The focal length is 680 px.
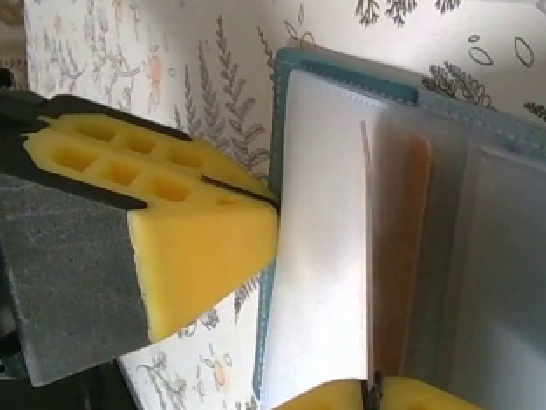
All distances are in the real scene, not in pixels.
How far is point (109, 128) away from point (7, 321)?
0.05 metres

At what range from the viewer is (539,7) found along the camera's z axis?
102 millimetres

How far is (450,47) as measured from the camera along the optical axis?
0.401 ft

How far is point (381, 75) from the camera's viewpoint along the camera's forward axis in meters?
0.14

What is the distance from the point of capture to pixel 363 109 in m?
0.14

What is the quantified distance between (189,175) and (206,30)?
0.233 ft

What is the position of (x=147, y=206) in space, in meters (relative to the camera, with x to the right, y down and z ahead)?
(-0.028, 0.000, 0.158)

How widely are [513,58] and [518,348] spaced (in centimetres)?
4.8

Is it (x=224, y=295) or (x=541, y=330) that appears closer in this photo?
(x=541, y=330)

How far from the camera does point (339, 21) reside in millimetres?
155

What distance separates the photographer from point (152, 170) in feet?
0.57

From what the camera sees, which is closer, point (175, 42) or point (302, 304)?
point (302, 304)

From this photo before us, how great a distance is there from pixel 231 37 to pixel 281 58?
3.5 centimetres

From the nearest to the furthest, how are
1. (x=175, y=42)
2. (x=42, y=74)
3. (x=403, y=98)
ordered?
(x=403, y=98)
(x=175, y=42)
(x=42, y=74)

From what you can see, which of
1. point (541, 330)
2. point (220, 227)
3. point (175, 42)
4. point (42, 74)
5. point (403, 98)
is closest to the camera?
point (541, 330)

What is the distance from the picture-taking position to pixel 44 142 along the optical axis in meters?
0.17

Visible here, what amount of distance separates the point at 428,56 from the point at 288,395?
0.11m

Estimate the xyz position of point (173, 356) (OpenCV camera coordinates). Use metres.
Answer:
(-0.043, 0.067, 0.320)

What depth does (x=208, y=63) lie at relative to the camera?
22.9cm

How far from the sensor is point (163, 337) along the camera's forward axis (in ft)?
0.56

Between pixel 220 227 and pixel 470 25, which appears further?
pixel 220 227

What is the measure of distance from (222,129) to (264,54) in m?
0.04

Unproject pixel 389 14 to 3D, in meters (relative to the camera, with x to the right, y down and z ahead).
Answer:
(0.024, -0.039, 0.137)
